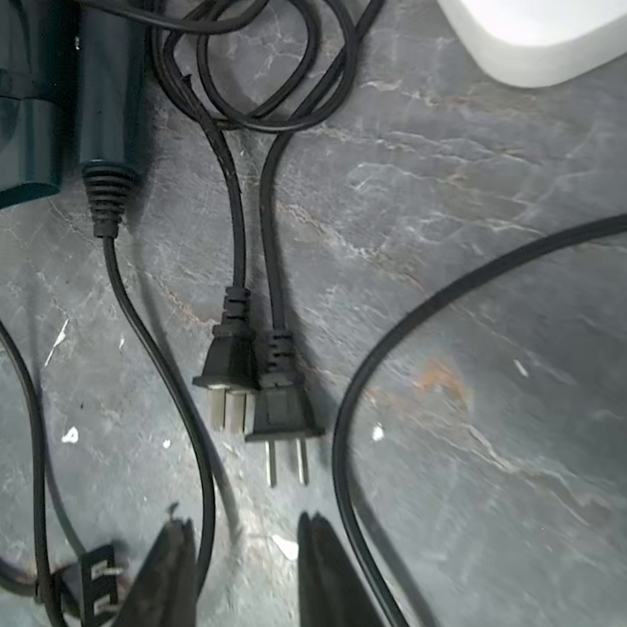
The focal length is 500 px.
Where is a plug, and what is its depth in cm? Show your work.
Position in the image: (283, 419)
Endpoints: (256, 403), (314, 416)
Size in pixels = √((314 - 256)² + (416 - 403)²) = 59 px
Physical size ≈ 2.2 cm
Distance = focal length × physical size / size in pixels = 500 × 2.2 / 59 = 18.6 cm
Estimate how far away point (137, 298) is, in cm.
24.0
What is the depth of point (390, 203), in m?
0.195
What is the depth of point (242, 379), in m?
0.189
